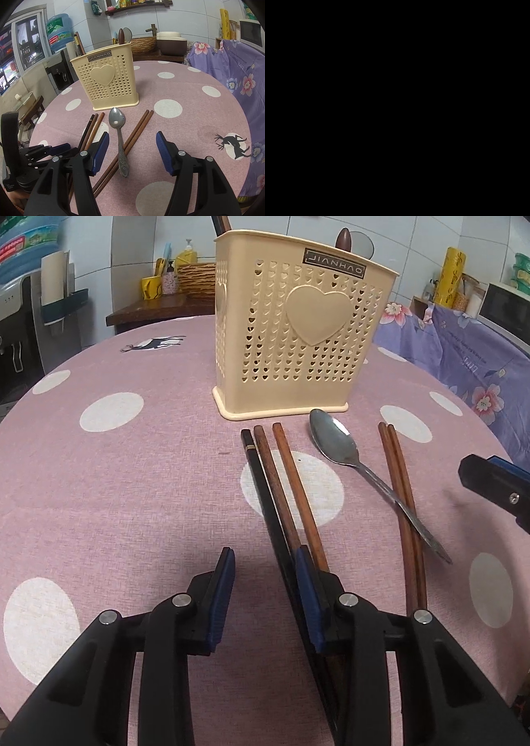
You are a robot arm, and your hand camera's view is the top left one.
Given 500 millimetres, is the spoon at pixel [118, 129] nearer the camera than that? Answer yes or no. yes
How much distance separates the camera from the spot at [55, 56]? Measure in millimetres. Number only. 638
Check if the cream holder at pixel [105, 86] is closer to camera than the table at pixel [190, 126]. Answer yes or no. no
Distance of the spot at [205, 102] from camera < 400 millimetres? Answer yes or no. yes
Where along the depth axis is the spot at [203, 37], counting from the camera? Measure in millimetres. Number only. 723
